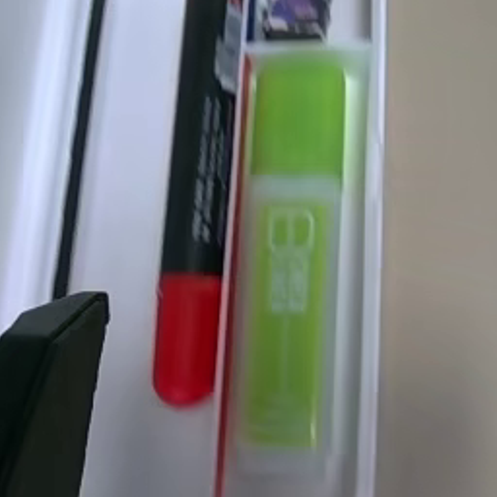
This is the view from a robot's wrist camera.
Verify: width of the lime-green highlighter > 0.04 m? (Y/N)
N.
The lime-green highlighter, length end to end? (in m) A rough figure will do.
0.11
